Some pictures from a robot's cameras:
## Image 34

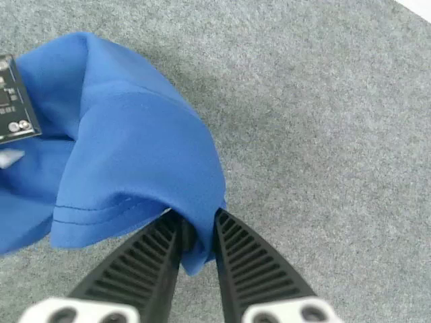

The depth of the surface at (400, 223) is 398 mm.
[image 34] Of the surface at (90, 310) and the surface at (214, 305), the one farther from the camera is the surface at (214, 305).
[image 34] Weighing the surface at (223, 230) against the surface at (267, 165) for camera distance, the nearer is the surface at (223, 230).
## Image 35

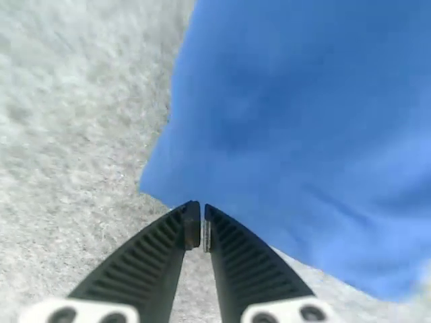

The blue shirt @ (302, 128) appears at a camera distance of 148 mm.
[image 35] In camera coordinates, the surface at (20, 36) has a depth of 134 mm.
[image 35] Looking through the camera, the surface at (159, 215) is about 181 mm away.
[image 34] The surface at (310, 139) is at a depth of 360 mm.
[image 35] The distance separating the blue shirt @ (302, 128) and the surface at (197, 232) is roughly 71 mm.
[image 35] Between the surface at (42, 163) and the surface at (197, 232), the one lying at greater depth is the surface at (42, 163).
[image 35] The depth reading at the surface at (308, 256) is 186 mm.
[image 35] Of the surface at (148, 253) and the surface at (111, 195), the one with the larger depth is the surface at (111, 195).
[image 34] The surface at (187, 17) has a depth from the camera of 319 mm.
